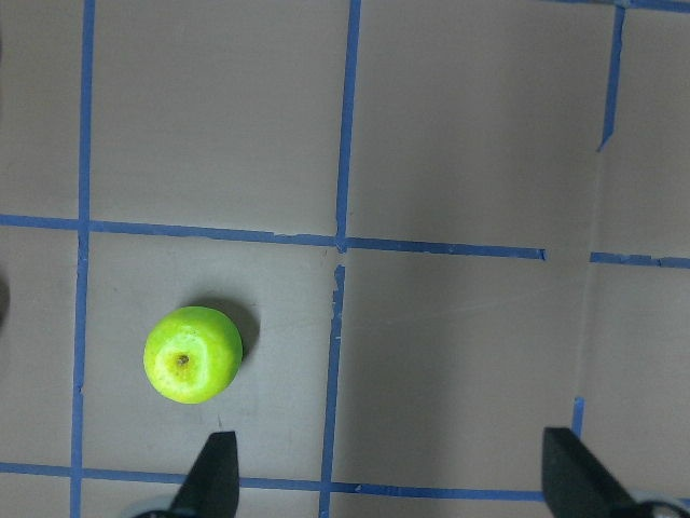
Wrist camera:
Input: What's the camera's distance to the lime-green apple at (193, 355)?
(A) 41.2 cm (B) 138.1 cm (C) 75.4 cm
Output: (A) 41.2 cm
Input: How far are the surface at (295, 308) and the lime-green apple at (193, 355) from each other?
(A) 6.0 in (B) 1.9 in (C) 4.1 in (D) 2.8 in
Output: (C) 4.1 in
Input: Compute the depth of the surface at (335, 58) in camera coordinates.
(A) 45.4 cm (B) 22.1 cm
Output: (A) 45.4 cm
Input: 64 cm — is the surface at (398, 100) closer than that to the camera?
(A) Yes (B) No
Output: (A) Yes
